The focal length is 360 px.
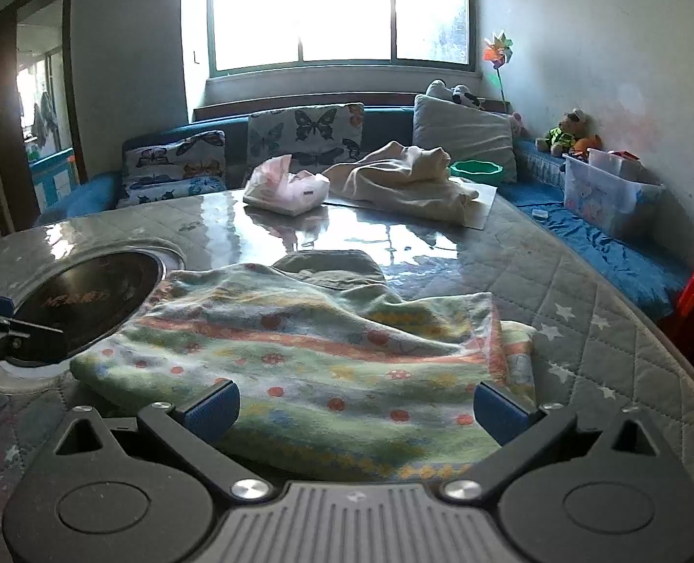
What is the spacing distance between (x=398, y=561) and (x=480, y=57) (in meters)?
3.18

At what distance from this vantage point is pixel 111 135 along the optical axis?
5.800 ft

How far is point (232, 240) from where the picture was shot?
44.8 cm

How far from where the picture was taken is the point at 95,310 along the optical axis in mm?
328

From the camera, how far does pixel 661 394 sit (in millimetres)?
192

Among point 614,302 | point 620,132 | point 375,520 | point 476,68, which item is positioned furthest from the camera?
point 476,68

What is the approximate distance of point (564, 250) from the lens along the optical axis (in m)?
0.40

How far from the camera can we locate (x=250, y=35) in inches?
88.95

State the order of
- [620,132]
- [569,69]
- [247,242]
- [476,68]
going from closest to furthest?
[247,242], [620,132], [569,69], [476,68]

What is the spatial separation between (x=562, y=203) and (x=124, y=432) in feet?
5.94

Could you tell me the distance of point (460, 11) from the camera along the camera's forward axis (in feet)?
7.50

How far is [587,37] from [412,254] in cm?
192.3

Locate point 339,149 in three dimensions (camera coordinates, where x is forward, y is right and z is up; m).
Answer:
(1.820, -0.039, 0.691)

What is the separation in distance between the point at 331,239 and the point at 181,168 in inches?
65.04

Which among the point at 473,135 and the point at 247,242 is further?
the point at 473,135

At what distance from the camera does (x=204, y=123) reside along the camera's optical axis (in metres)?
1.83

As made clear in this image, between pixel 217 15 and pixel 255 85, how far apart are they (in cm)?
74.7

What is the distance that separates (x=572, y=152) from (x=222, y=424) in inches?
77.67

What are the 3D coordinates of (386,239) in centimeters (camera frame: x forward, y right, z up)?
(43.0, 4.7, 5.0)

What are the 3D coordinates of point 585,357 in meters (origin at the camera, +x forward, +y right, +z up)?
(0.239, 0.190, -0.058)

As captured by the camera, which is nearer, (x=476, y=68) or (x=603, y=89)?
(x=603, y=89)

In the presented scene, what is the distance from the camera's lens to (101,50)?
58.68 inches

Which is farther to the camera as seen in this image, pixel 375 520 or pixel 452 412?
pixel 452 412
